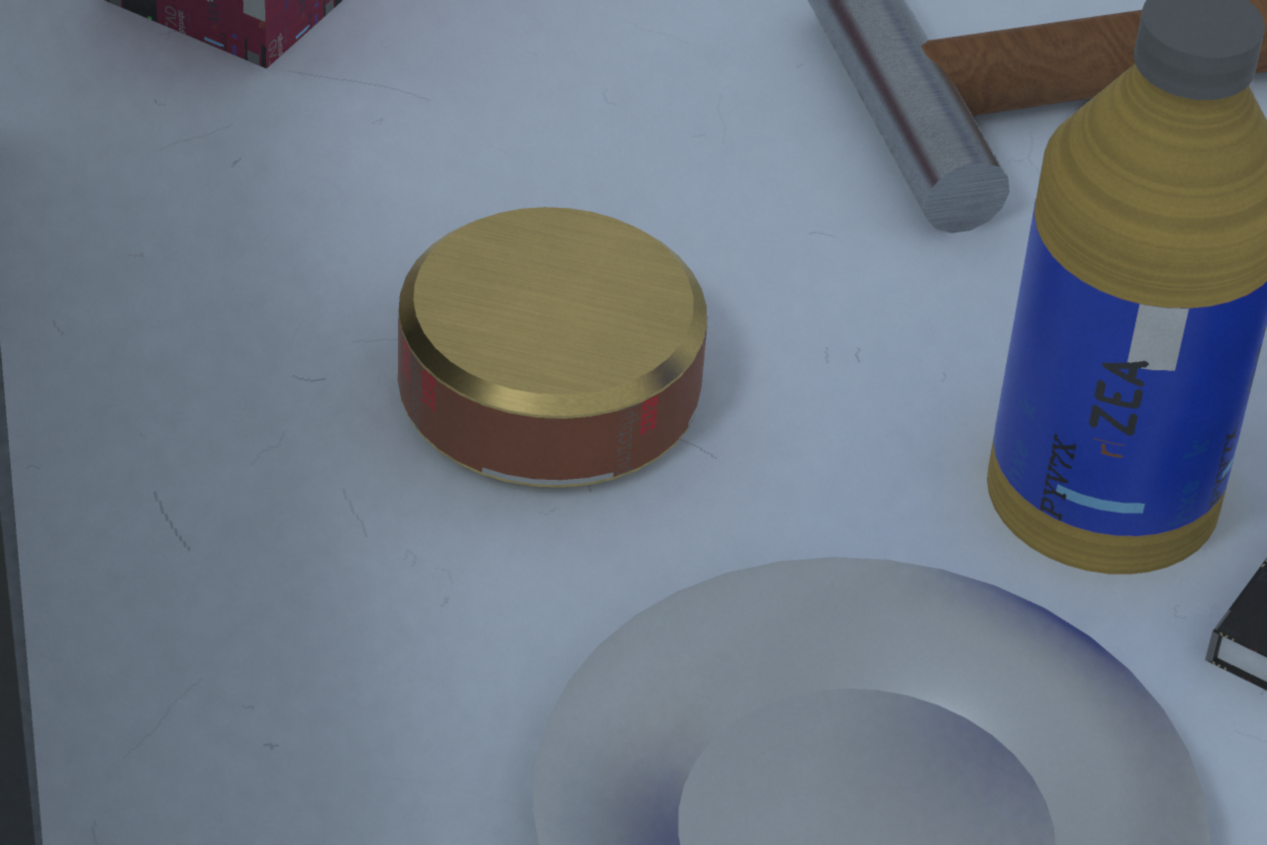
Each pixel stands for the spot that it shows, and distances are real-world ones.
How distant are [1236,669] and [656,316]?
18.2 centimetres

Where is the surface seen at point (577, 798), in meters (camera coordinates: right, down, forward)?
(-0.014, 0.092, 0.836)

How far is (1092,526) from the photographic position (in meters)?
0.909

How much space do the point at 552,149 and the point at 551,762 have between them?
0.256 meters

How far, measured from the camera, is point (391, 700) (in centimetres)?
87.3

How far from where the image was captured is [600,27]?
1.082 metres

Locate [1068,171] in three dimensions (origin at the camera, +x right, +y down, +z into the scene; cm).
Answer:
(10.9, -6.3, 85.4)

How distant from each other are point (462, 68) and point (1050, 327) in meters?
0.260

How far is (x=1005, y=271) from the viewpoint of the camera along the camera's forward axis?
1.007 m

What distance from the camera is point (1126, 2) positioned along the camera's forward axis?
1106 millimetres

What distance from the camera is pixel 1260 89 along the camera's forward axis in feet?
3.533

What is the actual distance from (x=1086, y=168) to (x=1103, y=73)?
0.210 metres

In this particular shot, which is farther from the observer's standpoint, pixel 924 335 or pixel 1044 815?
pixel 924 335

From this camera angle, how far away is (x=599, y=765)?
2.775 feet

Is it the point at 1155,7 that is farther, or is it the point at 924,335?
the point at 924,335

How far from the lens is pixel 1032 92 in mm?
1048

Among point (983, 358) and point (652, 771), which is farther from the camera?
point (983, 358)
